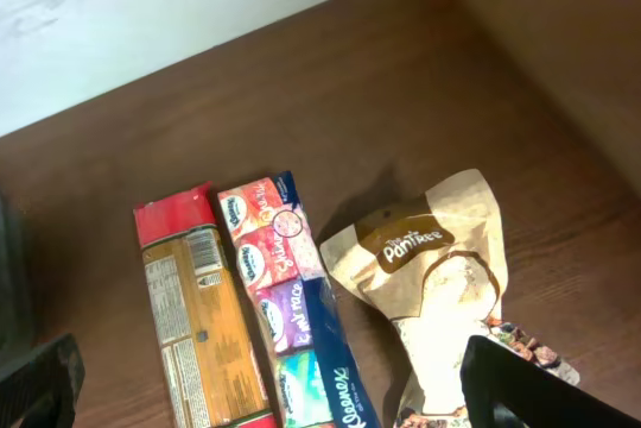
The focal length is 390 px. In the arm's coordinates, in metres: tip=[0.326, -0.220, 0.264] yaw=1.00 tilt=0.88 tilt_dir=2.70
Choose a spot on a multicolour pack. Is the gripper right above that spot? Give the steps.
Multicolour pack: at (319, 386)
Spot straight below the gripper: (317, 380)
Gap right in the image: about 0.002 m
Gap up in the image: about -0.003 m
Image right, in the arm's axes = (cos(yaw), sin(yaw)) = (cos(1.00), sin(1.00)) = (0.540, 0.841)
Image up, in the arm's axes = (-sin(yaw), cos(yaw)) = (-0.841, 0.540)
Move = gap right * image right + gap up * image up = 0.002 * (0.540, 0.841) + (-0.003) * (-0.841, 0.540) = (0.004, 0.000) m
Goal = tip + move = (0.326, -0.220) + (0.004, 0.000) = (0.330, -0.220) m
Distance to move = sqrt(0.004^2 + 0.000^2) = 0.004 m
Lined up (within 0.02 m)? 0.004 < 0.02, so yes
